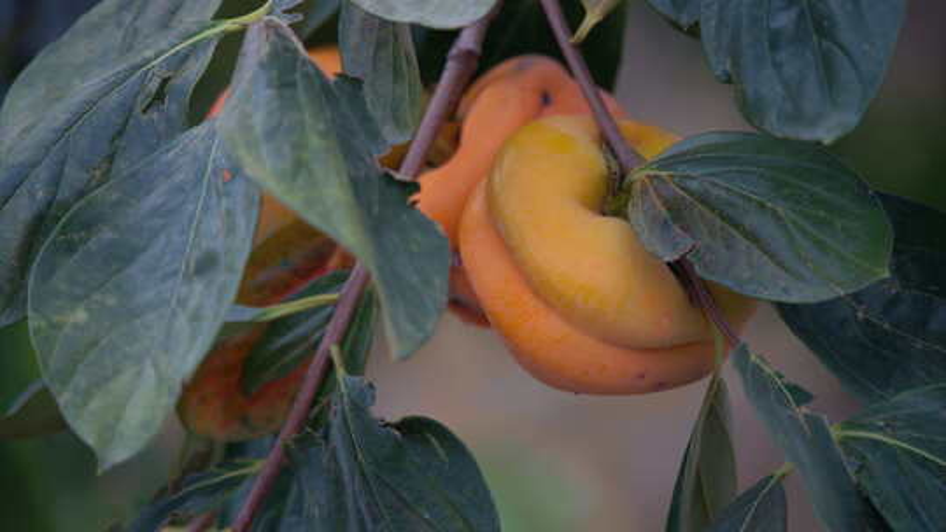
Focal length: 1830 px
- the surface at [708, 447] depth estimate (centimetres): 37
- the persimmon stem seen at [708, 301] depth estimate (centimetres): 36
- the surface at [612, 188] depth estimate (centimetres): 38
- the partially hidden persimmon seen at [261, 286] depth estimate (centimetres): 44
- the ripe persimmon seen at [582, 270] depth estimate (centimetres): 36
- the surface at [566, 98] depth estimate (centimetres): 42
